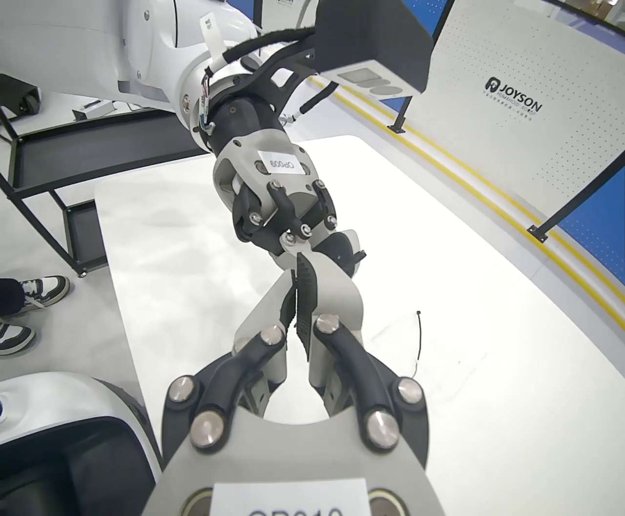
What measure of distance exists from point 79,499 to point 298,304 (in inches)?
23.80

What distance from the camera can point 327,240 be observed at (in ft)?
0.556

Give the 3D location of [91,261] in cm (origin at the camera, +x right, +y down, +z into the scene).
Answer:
(-71.2, 1.9, 77.0)

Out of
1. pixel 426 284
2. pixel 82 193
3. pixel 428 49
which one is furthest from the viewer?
pixel 82 193

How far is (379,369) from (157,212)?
38.4 centimetres

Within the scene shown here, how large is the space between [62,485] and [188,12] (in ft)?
2.297

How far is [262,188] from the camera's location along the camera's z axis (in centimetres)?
14.5

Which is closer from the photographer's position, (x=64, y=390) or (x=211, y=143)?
(x=211, y=143)

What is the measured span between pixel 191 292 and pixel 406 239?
13.77 inches

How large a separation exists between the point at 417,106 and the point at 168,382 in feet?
6.859

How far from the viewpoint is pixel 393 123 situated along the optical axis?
1865 millimetres

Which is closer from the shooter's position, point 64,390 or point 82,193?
point 64,390

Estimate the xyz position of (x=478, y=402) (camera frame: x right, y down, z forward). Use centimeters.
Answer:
(20.8, 17.6, 27.1)

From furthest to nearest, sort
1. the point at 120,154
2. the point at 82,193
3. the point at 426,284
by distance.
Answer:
the point at 82,193 > the point at 120,154 > the point at 426,284

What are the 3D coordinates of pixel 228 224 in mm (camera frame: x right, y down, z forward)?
(-117, -47, 364)

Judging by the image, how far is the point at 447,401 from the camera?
0.267m

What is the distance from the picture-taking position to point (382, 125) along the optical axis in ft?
6.123

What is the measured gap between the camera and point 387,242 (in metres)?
0.400

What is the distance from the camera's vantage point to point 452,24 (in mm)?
1265

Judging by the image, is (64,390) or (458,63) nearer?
(64,390)

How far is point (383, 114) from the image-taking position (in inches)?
76.36

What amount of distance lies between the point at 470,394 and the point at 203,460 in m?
0.338

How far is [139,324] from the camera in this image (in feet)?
0.853
